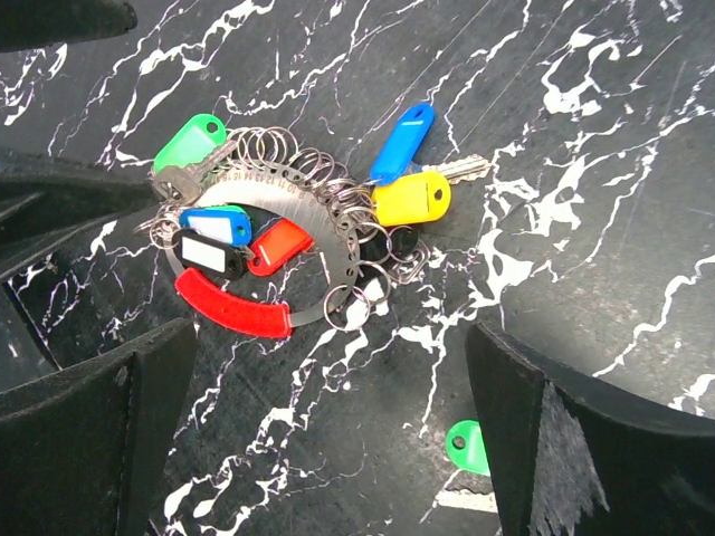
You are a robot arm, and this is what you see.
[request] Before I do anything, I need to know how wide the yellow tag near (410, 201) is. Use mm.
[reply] 22 mm
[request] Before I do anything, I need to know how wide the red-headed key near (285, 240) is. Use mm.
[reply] 21 mm
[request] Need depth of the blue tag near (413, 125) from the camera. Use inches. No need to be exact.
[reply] 9 in
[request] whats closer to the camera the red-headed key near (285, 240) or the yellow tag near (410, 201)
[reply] The yellow tag
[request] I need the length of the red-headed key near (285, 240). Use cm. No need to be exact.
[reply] 4 cm
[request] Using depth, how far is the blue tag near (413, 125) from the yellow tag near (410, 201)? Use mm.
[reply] 41 mm
